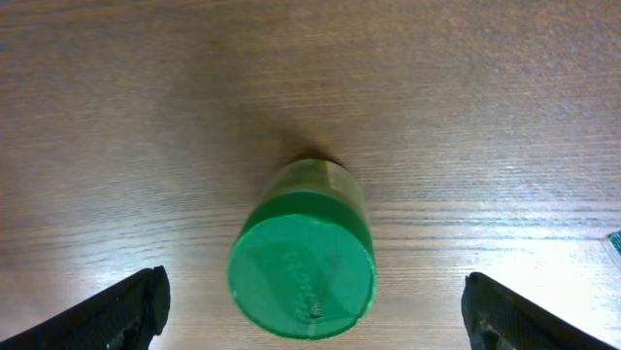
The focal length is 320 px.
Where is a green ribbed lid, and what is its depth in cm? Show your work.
Location: (301, 262)
Edge pixels: (229, 266), (374, 266)
Apparent size = 374 - 229 = 145 px
True size ≈ 6.2 cm
Depth = focal length · true size / apparent size = 320 · 6.2 / 145 = 13.7 cm
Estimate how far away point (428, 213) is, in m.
0.21
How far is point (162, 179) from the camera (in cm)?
21.9
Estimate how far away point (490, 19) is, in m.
0.17
